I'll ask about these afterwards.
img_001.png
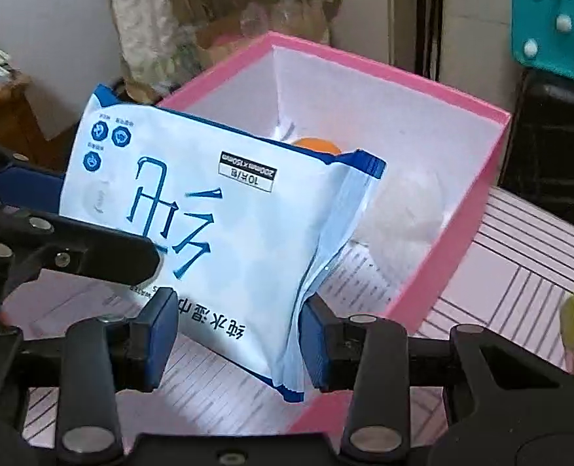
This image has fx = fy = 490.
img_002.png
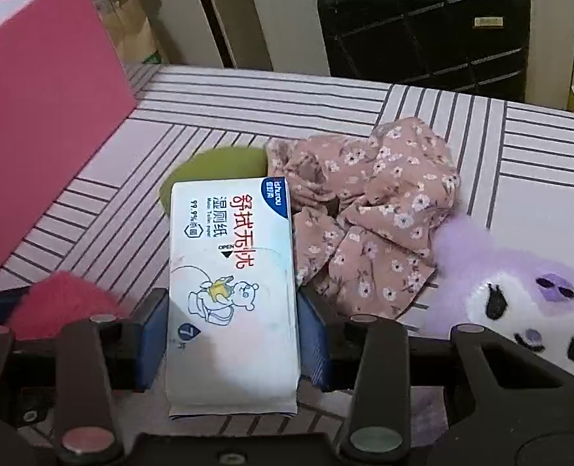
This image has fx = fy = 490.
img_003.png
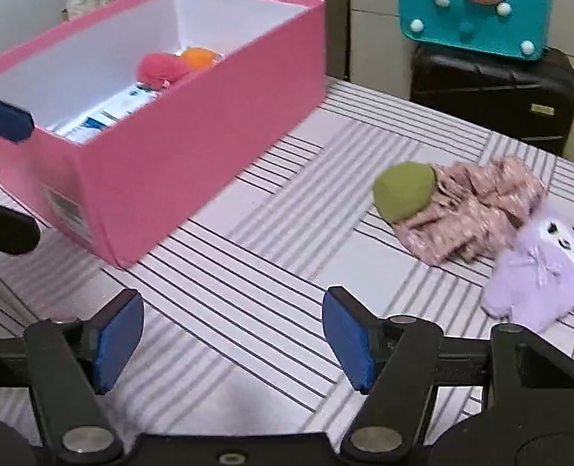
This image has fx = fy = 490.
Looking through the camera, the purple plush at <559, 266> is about 270 mm away.
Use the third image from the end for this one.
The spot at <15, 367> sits 82 mm from the camera.
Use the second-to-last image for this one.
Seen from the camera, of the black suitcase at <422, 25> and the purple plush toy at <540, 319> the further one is the black suitcase.
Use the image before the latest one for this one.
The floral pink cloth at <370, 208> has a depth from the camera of 175 mm.
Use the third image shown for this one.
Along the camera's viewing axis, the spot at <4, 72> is 360 mm out.
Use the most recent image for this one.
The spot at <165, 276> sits 318 mm from the camera.
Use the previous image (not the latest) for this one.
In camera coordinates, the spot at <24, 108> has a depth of 230 mm.
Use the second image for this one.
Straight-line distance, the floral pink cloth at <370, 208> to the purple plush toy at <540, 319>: 73 mm.
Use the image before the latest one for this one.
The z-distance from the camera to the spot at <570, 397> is 69 mm.
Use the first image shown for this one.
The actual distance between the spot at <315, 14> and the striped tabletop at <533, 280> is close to 915 mm.
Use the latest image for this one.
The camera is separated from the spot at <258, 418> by 245 mm.
